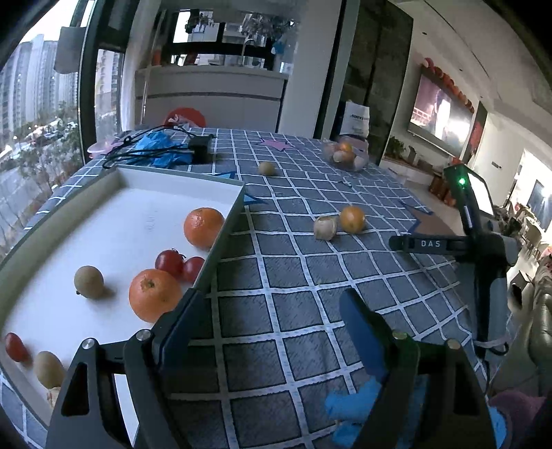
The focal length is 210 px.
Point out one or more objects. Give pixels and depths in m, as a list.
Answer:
- white tray (114, 221): 0.196 m

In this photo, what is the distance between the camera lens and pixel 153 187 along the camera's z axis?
256 millimetres

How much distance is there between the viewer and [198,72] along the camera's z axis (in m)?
1.113

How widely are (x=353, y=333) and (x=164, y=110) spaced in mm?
1688

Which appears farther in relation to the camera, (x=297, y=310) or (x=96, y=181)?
(x=96, y=181)

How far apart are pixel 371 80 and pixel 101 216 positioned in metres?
2.394

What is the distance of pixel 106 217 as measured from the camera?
7.83 inches

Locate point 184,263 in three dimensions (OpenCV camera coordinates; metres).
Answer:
(-0.068, 0.021, 0.156)

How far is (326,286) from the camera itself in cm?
18.5

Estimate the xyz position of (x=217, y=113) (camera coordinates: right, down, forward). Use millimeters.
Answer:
(-399, -907, 1354)

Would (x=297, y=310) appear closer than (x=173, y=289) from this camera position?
No

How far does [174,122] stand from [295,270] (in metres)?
1.292

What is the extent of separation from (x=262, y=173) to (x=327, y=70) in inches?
57.95

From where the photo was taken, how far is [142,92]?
3.502 ft

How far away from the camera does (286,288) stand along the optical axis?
0.577 feet

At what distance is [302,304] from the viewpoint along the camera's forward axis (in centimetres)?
16.6

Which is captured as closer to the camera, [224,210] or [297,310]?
[297,310]

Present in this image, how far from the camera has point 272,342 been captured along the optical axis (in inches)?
5.35
